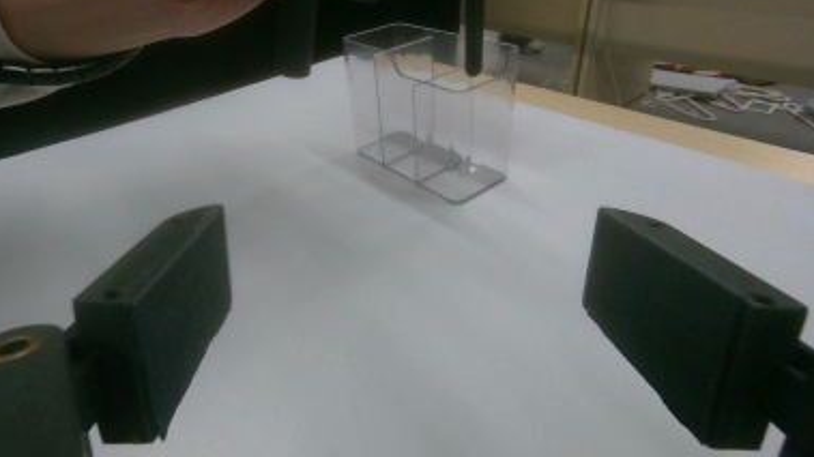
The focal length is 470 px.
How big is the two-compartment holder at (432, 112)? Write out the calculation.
True size ≈ 12.8 cm
Edges: (354, 106), (512, 120)
Size in pixels = sqrt((512 - 354)^2 + (120 - 106)^2) = 159 px
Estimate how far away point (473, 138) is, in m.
0.322
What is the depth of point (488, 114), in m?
0.318
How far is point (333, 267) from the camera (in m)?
0.296
